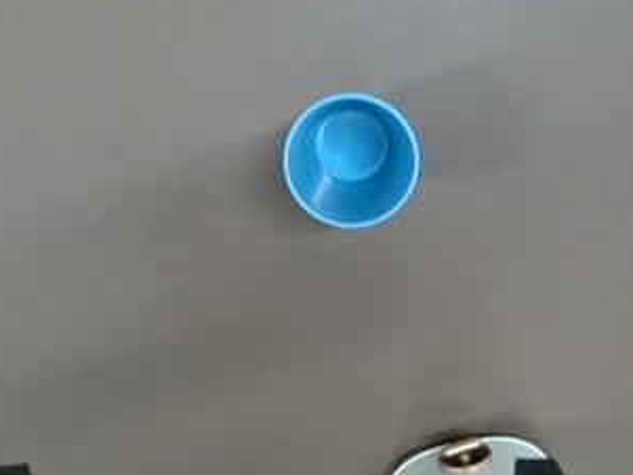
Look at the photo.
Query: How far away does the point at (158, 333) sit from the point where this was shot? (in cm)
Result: Around 63.4 centimetres.
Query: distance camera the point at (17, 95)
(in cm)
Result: I'd estimate 59.8 centimetres.
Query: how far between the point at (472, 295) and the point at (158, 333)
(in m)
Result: Best guess: 0.240 metres.
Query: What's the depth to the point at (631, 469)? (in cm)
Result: Looks like 63.9 centimetres.
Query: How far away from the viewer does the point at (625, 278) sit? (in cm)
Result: Maybe 60.5 centimetres.
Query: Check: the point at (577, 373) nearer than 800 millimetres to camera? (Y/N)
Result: Y
